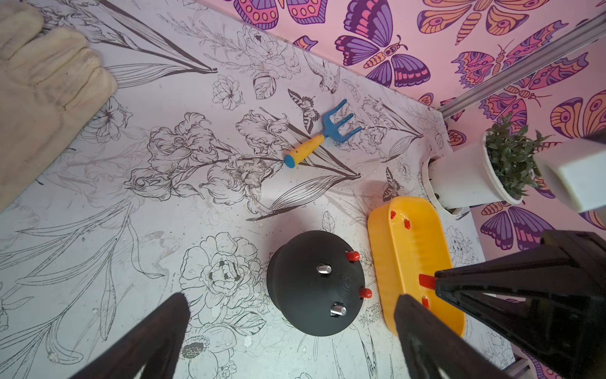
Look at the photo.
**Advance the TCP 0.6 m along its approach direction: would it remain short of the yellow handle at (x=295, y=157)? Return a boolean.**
false

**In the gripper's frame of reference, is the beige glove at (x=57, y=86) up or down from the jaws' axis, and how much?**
up 7.4 cm

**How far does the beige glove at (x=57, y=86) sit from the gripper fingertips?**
35.3 cm

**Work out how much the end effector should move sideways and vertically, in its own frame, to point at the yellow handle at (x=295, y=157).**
right 0.5 cm, down 3.6 cm

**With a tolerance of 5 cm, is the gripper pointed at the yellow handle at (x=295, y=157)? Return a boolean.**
true

